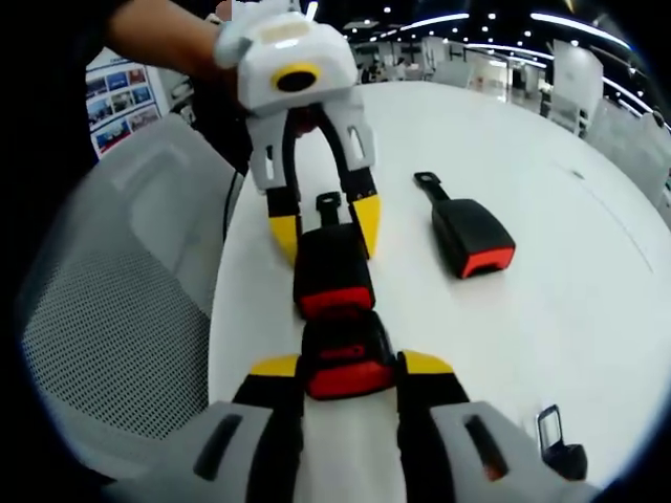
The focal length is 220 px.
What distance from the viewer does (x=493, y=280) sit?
0.144m

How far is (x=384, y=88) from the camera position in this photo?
91.6 centimetres

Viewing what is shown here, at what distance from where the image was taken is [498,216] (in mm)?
187

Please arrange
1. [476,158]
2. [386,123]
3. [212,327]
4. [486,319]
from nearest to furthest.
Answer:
1. [486,319]
2. [212,327]
3. [476,158]
4. [386,123]

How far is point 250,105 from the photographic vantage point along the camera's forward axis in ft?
0.349

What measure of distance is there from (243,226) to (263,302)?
0.390 ft

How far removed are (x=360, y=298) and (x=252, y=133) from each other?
14.1 cm

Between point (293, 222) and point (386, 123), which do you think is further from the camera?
point (386, 123)

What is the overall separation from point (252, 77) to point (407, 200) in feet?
0.612

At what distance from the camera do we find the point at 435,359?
0.091m

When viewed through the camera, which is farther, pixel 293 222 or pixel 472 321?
pixel 293 222

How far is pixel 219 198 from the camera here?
29.4 centimetres

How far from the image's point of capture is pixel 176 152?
0.224m

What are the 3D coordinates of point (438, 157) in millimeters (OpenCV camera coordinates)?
(140, -146, 283)

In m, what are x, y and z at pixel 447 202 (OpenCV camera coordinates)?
(0.090, -0.047, 0.174)

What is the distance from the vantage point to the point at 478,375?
0.104 m

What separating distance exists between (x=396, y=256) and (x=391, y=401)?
111mm

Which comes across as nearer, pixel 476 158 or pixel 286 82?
pixel 286 82

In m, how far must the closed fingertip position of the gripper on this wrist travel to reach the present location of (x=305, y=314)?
0.039

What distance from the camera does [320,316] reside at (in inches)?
5.10

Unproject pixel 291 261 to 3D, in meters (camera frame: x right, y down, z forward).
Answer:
(-0.042, 0.004, 0.176)

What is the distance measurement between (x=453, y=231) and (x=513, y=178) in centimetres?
20.0

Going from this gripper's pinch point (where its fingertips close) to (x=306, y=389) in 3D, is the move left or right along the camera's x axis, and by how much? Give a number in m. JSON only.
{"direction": "left", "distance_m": 0.023}

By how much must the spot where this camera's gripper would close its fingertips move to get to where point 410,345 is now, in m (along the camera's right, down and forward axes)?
(0.038, -0.006, 0.002)

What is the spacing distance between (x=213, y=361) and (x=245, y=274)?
0.086m

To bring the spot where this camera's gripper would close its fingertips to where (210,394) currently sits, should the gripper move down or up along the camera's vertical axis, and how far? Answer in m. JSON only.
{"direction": "down", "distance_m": 0.042}

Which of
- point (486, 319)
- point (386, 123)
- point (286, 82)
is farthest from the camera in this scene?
point (386, 123)
